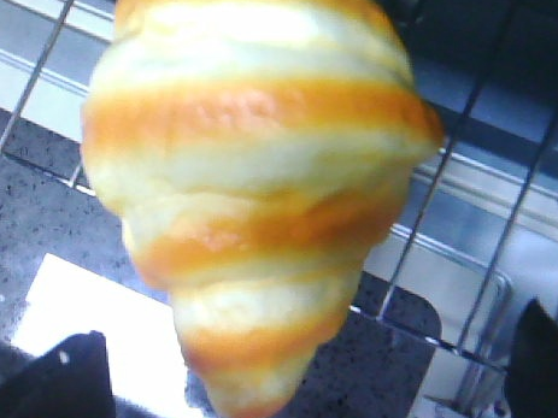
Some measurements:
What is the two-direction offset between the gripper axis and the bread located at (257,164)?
left 0.011 m and up 0.038 m

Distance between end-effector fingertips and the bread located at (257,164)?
roughly 0.042 m

